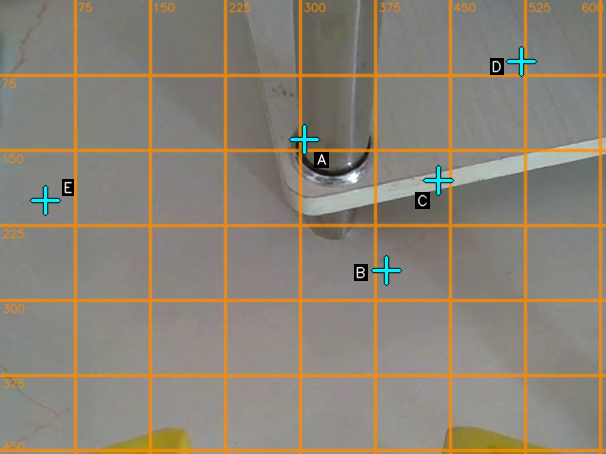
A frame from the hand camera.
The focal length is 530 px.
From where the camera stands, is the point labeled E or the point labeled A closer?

The point labeled A, I think.

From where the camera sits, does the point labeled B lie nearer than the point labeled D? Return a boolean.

False

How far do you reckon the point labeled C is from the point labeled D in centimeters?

Around 6.0 cm.

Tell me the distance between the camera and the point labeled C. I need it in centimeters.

It's roughly 19.1 cm from the lens.

